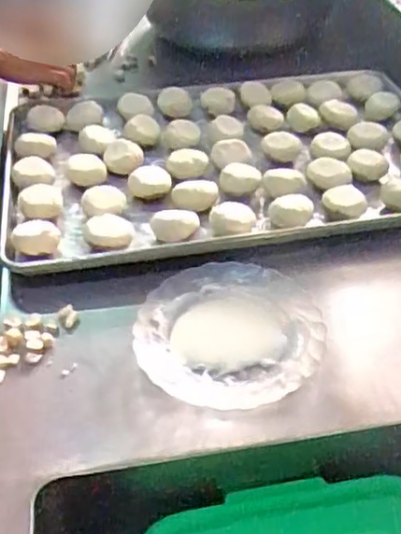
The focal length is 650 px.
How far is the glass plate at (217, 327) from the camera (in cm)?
65.6
